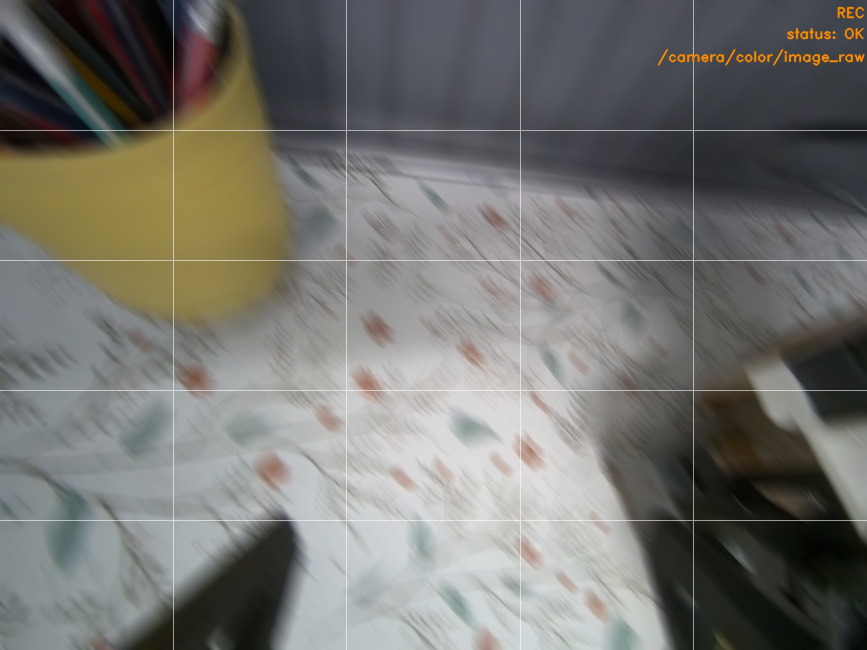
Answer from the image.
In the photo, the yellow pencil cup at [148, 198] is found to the left of the gripper.
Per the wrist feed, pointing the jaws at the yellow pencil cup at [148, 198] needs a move up.
